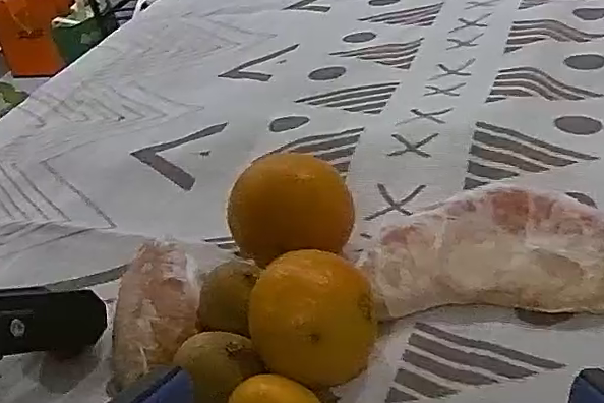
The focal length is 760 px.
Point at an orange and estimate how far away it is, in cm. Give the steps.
Location: (291, 200)
Endpoints: (227, 215), (350, 196)
Span in the image = √((350 − 227)² + (215 − 196)²) = 124 px
Physical span ≈ 4.2 cm
Depth = focal length × physical span / span in the image = 760 × 4.2 / 124 = 25.7 cm
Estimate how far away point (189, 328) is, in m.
0.228
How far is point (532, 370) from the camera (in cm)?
20.4
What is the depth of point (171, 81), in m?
0.408
